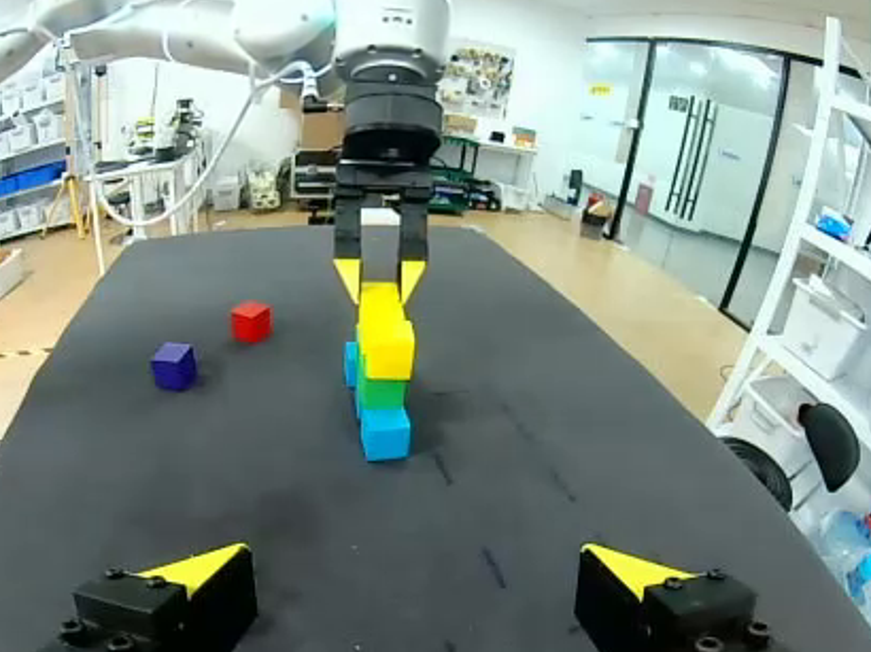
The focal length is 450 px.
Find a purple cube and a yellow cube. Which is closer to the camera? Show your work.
Purple cube: pixel (175, 362), depth ≈ 33.7 cm
Yellow cube: pixel (387, 345), depth ≈ 29.1 cm
Comparison: 29.1 < 33.7
Closer to the camera: yellow cube
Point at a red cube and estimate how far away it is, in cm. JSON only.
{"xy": [251, 319], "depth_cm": 41.4}
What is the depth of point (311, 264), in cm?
61.3
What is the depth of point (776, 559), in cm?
26.6
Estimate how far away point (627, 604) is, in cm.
7.7
